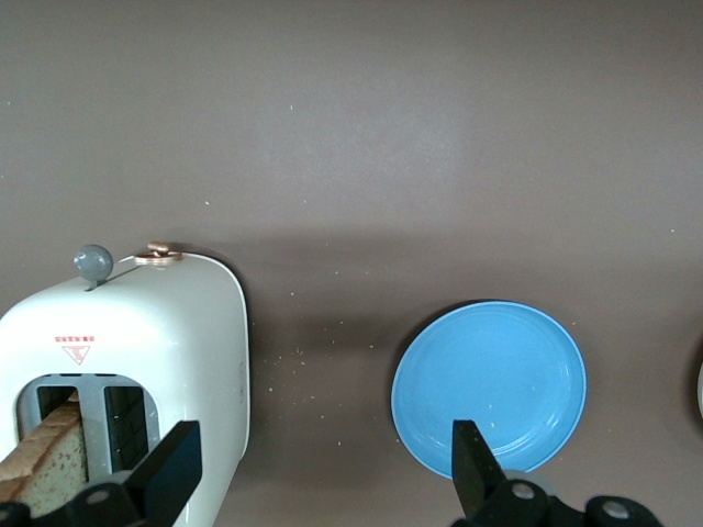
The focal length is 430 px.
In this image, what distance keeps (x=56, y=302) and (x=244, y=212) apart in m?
0.184

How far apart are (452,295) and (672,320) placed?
0.783 ft

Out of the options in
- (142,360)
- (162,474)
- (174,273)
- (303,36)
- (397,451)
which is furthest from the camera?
(397,451)

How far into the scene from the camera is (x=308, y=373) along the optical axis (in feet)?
1.449

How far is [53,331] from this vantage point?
0.257 metres

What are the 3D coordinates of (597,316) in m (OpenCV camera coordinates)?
(0.252, 0.051, 0.441)

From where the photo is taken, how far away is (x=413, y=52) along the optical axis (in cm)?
38.9

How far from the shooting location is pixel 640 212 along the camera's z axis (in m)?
0.423

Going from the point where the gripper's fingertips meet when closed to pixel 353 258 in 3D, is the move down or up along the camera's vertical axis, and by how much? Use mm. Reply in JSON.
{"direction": "up", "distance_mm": 72}

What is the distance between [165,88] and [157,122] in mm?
31

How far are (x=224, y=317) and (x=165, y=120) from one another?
195mm

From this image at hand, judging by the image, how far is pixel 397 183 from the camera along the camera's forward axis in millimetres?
410

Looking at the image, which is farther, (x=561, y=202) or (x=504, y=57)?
(x=561, y=202)

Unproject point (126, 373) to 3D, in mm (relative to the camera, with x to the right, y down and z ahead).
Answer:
(-143, 66, 265)

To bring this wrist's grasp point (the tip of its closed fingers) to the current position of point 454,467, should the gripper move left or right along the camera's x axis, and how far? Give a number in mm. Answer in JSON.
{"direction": "right", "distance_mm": 44}

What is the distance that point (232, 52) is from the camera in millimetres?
383

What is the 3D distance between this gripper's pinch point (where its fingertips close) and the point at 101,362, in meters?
0.177

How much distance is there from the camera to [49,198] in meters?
0.401

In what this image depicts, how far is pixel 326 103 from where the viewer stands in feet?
1.294

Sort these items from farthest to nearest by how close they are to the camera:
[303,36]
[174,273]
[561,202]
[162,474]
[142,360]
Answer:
1. [561,202]
2. [303,36]
3. [174,273]
4. [142,360]
5. [162,474]

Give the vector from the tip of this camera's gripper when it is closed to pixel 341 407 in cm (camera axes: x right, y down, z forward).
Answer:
(-0.4, 8.6, 28.6)

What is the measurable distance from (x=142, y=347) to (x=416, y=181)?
0.904ft

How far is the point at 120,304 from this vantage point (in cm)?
26.5

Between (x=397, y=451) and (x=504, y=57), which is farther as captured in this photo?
(x=397, y=451)

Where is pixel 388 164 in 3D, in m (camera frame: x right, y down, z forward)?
(0.032, -0.099, 0.406)

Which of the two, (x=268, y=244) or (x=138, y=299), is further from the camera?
(x=268, y=244)

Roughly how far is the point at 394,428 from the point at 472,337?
13.0cm
